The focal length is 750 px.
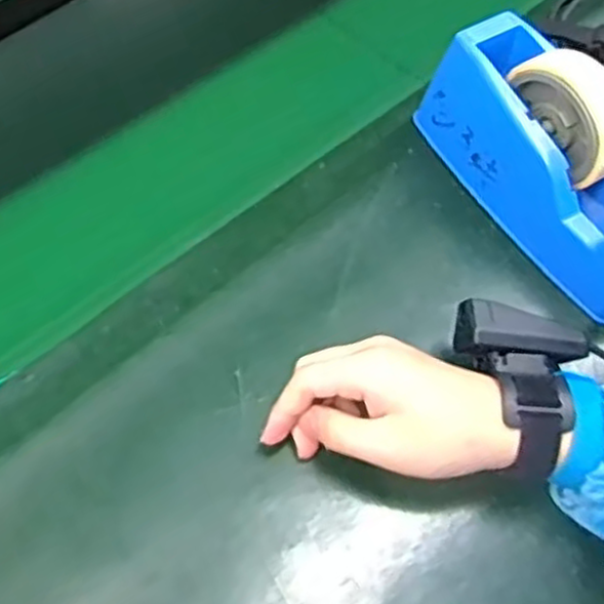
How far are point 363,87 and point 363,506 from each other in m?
0.34

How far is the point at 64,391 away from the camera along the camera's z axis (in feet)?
1.50

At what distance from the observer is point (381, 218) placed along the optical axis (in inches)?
21.16

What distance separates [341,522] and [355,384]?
84 mm

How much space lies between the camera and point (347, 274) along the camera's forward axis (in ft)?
1.69

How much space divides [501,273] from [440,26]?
232 millimetres

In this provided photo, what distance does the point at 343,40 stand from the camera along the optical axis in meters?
0.64

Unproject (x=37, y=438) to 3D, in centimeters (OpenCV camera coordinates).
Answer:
(-15.7, 7.9, 44.7)

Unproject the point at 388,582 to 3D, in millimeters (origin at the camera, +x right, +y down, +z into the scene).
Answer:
(44, 147, 433)

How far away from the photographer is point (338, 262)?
519 millimetres

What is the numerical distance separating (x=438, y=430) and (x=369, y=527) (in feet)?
0.25

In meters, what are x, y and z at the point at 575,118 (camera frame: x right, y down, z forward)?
(0.170, -0.116, 0.469)

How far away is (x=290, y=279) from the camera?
0.51 m

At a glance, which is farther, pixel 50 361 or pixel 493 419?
pixel 50 361

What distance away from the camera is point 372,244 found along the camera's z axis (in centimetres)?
52.7

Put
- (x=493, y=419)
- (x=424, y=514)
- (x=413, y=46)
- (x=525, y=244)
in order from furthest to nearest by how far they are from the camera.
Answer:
(x=413, y=46), (x=525, y=244), (x=424, y=514), (x=493, y=419)

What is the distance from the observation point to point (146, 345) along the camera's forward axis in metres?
0.48

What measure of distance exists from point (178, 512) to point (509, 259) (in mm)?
273

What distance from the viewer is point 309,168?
548 millimetres

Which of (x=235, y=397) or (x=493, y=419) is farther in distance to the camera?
(x=235, y=397)

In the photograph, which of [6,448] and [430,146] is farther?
[430,146]

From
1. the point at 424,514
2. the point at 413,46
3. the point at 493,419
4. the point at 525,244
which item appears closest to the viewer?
the point at 493,419

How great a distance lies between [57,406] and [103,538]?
0.263 ft
